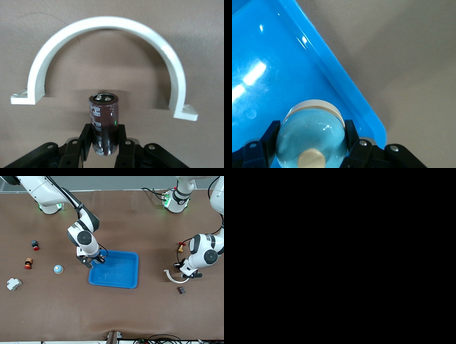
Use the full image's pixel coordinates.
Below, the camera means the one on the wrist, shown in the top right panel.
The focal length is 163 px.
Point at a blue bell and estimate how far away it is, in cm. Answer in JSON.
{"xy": [312, 137], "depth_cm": 11.0}
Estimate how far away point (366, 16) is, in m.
0.20
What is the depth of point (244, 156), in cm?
10.0
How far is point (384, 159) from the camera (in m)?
0.10
